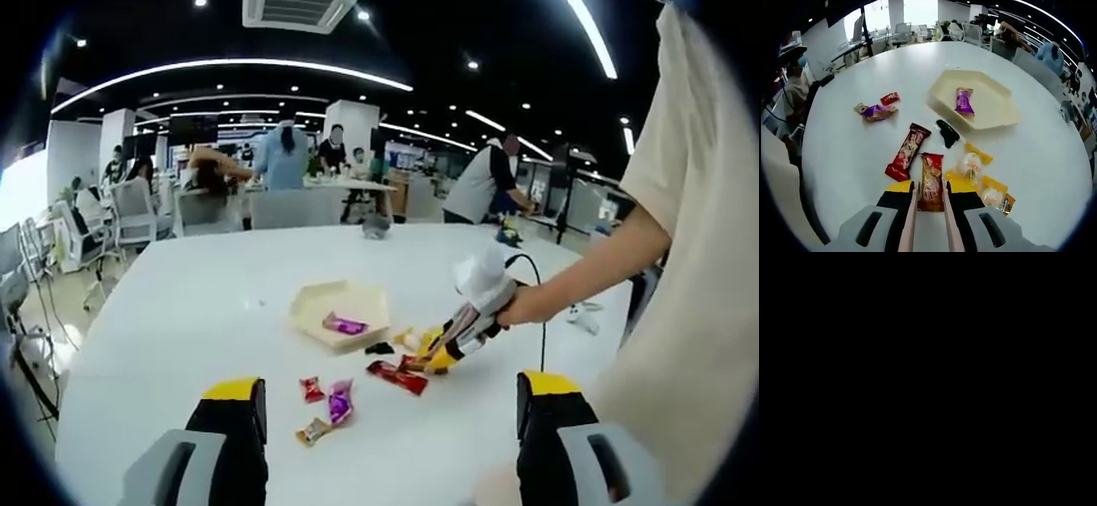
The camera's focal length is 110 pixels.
Q1. For this image, determine the depth of the white table at pixel <840, 157>.
A1. ~154 mm

Q2. Next, the distance between the purple packet at pixel <963, 101> and the cream hexagonal container at pixel <997, 113>.
A2. ~86 mm

Q3. Is the cream hexagonal container at pixel <997, 113> nearer the camera than the long red packet at pixel <908, 151> is? Reply YES or NO.
A3. NO

Q4. Verify: the orange-red snack packet at pixel <931, 181> has smaller depth from the camera than the small red packet at pixel <889, 98>. Reply YES or NO.
A4. YES

Q5. Estimate the camera's range to the purple packet at pixel <963, 101>.
A5. ~208 mm

Q6. Please tell me the depth of the point at <973, 70> as seen from the camera.
A6. ~271 mm

